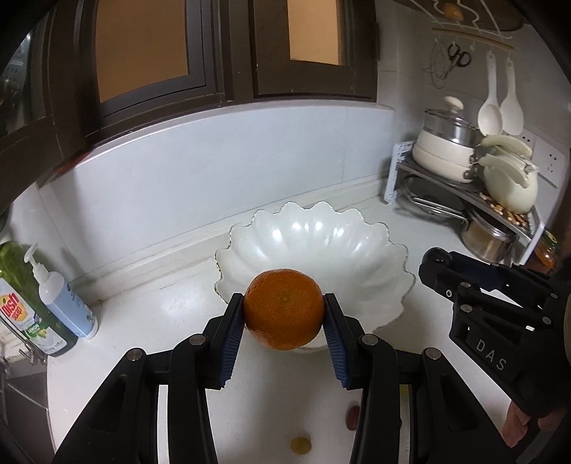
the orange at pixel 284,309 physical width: 0.040 meters
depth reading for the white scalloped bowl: 0.370 meters
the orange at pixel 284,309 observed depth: 0.097 meters
